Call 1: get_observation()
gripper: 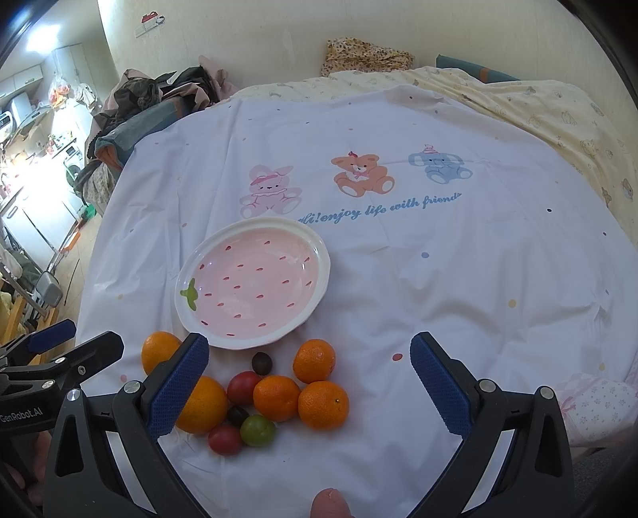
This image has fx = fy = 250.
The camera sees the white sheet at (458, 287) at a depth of twenty-four centimetres.
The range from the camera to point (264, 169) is forty-seven centimetres.
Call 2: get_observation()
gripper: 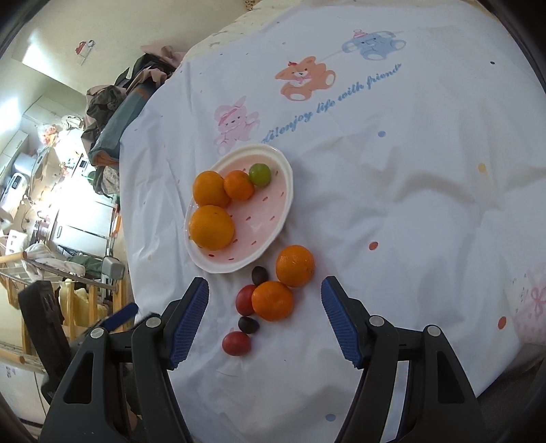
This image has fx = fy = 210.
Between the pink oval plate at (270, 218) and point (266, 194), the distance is four centimetres.
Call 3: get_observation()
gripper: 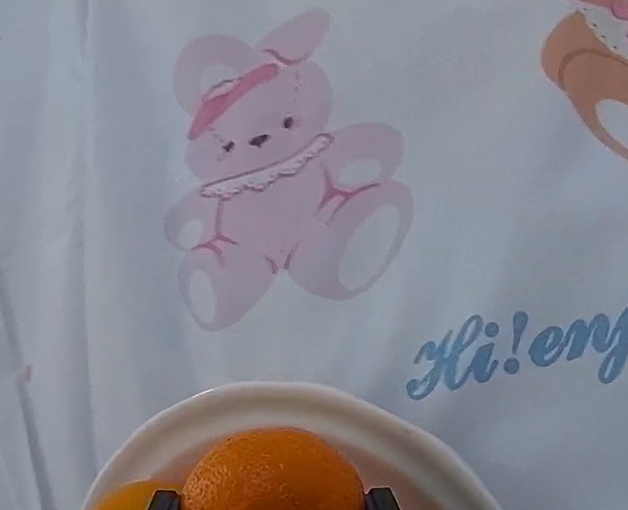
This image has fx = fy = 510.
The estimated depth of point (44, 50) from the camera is thirty-four centimetres.
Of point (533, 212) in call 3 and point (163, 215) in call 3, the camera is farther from point (163, 215) in call 3.
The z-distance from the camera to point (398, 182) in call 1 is thirty-eight centimetres.
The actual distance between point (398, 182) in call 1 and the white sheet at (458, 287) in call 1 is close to twenty-one centimetres.
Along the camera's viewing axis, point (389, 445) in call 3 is thirteen centimetres out.
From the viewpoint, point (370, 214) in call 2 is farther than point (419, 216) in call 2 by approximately three centimetres.
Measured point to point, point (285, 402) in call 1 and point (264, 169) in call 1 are forty-three centimetres apart.
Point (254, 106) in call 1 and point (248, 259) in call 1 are sixty-four centimetres apart.
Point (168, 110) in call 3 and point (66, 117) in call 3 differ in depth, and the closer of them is point (168, 110) in call 3.
